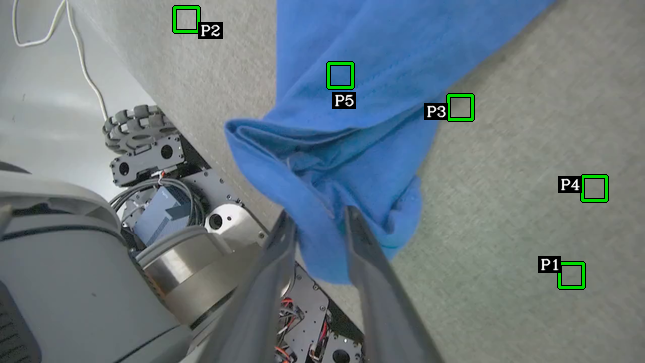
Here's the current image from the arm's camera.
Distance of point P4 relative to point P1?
0.039 m
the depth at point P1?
0.101 m
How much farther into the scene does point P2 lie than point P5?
0.058 m
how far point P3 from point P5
0.053 m
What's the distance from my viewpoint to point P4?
0.089 m
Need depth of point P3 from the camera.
0.105 m
